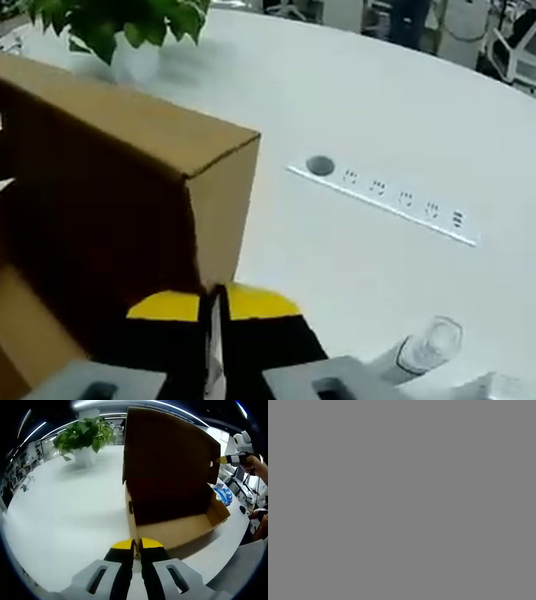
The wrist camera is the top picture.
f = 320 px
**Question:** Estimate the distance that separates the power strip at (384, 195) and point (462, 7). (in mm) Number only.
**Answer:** 2656

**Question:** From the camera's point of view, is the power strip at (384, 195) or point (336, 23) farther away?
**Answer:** point (336, 23)

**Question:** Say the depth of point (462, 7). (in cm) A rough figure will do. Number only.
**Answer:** 194

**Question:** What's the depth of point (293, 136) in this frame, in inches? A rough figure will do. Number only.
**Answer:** 19

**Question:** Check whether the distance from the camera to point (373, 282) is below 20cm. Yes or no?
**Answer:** no

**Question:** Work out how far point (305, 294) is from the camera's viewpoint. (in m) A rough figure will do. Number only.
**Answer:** 0.32

